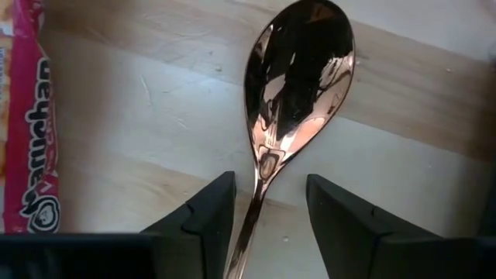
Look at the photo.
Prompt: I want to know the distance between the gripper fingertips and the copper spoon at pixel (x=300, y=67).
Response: Around 4.9 centimetres, I'd say.

